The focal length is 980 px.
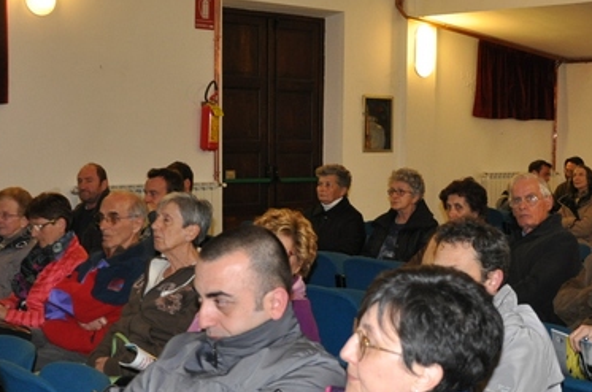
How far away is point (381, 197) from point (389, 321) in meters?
9.01

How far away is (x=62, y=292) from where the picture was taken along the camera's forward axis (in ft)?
15.0

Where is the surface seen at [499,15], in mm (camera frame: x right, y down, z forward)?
(2070, -1839, 9953)

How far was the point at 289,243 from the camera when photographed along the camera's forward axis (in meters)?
3.98

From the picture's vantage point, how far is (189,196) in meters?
4.17

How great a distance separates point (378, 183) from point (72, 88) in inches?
144

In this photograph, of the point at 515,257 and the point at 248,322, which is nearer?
the point at 248,322

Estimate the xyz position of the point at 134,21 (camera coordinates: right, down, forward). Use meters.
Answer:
(-1.38, -1.49, 8.70)

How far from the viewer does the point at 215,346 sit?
7.76 ft

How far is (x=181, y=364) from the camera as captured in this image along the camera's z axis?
2.43 metres

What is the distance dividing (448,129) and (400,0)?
5.73ft

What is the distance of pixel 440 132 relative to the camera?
11.5 metres

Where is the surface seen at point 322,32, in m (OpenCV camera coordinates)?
(0.30, -1.73, 10.52)

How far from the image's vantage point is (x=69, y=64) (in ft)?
27.3

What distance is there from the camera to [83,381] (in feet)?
10.3

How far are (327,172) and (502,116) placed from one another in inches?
236

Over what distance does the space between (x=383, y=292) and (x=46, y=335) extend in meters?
3.13

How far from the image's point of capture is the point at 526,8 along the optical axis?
30.9 feet

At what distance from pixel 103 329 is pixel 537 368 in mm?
2400

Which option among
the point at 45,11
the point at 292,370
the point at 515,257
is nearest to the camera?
the point at 292,370

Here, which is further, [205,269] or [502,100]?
[502,100]

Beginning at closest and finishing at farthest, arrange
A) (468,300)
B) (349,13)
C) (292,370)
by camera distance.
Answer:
(468,300), (292,370), (349,13)

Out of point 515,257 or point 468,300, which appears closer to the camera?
point 468,300
